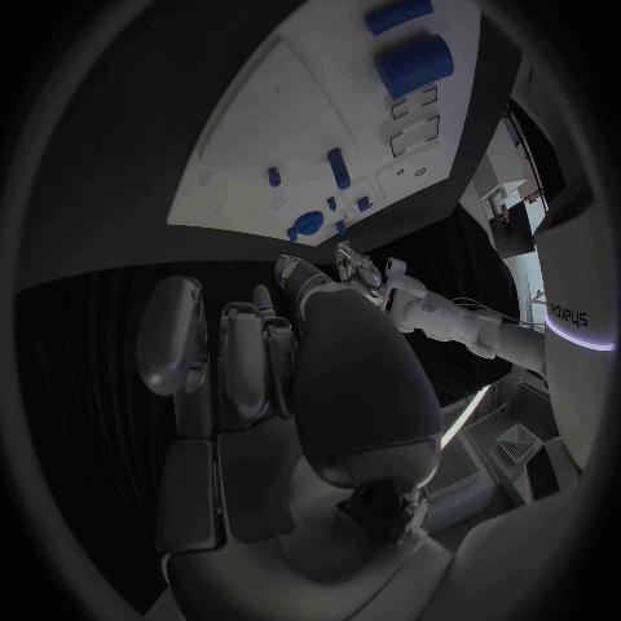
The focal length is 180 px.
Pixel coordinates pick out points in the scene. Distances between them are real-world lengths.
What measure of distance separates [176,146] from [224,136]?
0.172 feet

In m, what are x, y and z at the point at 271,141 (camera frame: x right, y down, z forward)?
(-0.031, -0.122, 0.128)

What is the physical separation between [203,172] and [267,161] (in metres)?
0.067

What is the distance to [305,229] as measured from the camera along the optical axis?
1.103ft

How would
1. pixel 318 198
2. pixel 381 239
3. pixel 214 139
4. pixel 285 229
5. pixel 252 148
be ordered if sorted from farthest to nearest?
pixel 381 239
pixel 285 229
pixel 318 198
pixel 252 148
pixel 214 139

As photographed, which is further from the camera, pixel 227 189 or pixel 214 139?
pixel 227 189

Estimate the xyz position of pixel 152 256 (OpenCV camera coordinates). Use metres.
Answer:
(-0.256, -0.071, 0.217)

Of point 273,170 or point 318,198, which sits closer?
point 273,170

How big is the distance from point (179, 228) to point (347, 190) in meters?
0.273

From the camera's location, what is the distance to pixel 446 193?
0.365m

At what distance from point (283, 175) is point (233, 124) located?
0.086m

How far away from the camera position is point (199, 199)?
172 mm

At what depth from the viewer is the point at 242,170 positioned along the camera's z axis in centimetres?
14.7

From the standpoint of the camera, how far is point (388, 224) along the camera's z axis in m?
0.526

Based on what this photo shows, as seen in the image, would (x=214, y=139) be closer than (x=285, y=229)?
Yes

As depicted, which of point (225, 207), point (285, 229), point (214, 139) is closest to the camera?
point (214, 139)

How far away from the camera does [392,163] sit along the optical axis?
0.217 metres

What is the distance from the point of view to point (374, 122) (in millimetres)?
142

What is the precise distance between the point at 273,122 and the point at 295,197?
140 mm

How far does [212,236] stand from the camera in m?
0.261

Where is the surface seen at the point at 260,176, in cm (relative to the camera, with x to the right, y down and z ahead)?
(-4.9, -11.7, 16.6)

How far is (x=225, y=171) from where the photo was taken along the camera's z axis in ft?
0.450

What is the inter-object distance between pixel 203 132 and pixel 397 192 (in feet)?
1.186
